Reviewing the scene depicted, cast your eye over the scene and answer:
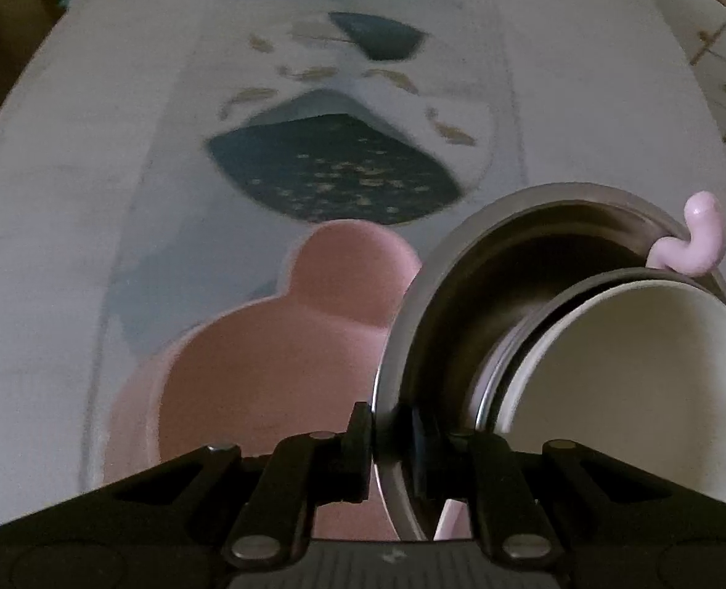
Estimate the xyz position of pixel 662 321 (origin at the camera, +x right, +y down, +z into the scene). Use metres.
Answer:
(0.112, 0.010, 0.146)

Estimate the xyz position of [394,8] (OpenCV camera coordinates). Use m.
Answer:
(0.028, -0.294, 0.407)

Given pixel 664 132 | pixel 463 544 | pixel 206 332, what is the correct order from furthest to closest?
1. pixel 664 132
2. pixel 206 332
3. pixel 463 544

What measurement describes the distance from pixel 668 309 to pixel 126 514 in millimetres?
174

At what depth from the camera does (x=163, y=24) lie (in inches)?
14.40

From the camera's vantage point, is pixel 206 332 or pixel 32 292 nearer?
pixel 206 332

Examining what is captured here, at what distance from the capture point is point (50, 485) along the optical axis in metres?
0.229

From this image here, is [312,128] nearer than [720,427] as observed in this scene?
No

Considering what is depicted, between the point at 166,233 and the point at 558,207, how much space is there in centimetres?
24.9

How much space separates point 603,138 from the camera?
0.382 metres

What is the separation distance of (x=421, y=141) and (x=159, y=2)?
1.059 ft

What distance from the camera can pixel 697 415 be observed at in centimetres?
14.7

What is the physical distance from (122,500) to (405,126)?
341mm

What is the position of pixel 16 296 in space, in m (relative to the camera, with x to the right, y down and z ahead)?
(-0.252, 0.001, 0.265)

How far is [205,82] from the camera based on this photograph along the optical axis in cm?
34.5

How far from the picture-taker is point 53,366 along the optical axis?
0.255 metres

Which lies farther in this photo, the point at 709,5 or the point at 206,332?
the point at 709,5

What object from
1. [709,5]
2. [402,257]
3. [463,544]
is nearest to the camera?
[463,544]

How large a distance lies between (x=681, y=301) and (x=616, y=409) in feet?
0.163

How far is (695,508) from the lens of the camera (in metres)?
0.056

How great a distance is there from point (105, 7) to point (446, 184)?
16.43 inches

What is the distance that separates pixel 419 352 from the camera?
5.89 inches

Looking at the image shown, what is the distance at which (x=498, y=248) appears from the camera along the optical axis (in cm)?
16.5
